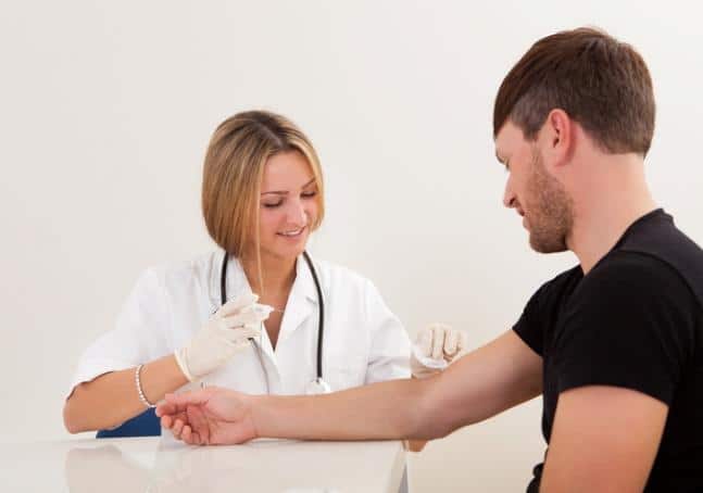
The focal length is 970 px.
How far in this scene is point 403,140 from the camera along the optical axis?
2.63 metres

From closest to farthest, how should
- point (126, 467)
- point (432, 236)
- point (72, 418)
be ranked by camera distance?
point (126, 467), point (72, 418), point (432, 236)

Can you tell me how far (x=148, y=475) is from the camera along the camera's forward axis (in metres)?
1.44

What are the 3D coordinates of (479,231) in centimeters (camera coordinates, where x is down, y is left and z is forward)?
(-4, -35, 260)

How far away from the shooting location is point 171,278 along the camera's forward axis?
221 centimetres

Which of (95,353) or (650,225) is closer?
(650,225)

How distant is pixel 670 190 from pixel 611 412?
5.14 feet

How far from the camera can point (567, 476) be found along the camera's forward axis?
1.14m

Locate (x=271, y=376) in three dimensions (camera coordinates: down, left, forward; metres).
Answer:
(0.29, 0.18, 2.14)

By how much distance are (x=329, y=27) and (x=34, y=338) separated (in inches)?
49.8

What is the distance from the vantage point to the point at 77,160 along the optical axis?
9.20ft

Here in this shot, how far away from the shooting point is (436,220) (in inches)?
103

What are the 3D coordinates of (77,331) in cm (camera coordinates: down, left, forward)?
(25, 81, 285)

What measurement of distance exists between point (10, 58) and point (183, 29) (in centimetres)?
54

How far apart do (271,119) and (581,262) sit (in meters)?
1.08

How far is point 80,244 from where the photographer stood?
2.81 metres

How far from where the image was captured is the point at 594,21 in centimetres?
255

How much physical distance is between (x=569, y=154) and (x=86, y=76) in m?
1.87

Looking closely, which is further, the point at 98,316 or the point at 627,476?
the point at 98,316

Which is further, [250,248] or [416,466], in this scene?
[416,466]

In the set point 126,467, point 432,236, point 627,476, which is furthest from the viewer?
point 432,236

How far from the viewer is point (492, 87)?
8.53 ft

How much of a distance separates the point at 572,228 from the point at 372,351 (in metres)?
0.97
